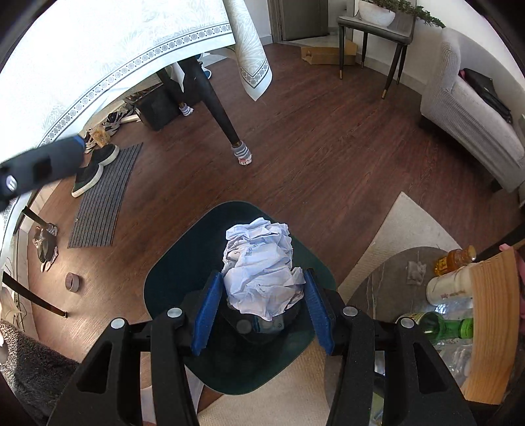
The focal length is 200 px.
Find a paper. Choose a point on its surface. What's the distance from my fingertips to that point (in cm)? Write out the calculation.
Where the fingertips would meet: at (263, 276), depth ≈ 12.9 cm
Paper: at (263, 284), depth ≈ 10.7 cm
Ahead = object depth - fingertip depth = 10.7 - 12.9 = -2.2 cm
Right of the fingertips ≈ 0.0 cm
Down from the fingertips ≈ -0.2 cm
Straight-line distance = sqrt(ahead^2 + right^2 + down^2) = sqrt((-2.2)^2 + 0.0^2 + (-0.2)^2) = 2.2 cm
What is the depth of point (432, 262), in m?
0.332
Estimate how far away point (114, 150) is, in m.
0.814
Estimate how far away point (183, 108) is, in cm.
84.8
